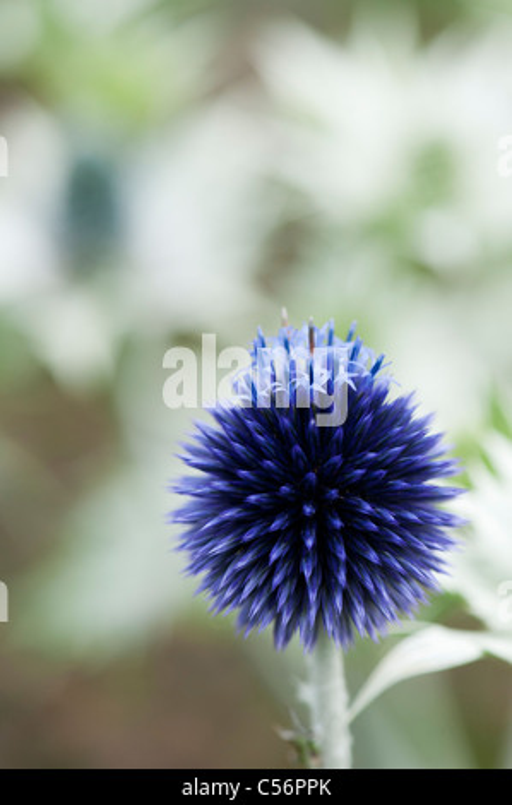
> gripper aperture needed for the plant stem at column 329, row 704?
0.005 m.
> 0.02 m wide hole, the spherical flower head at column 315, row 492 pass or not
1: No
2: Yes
1
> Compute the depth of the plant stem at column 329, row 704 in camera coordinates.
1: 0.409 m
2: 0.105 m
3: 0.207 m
3
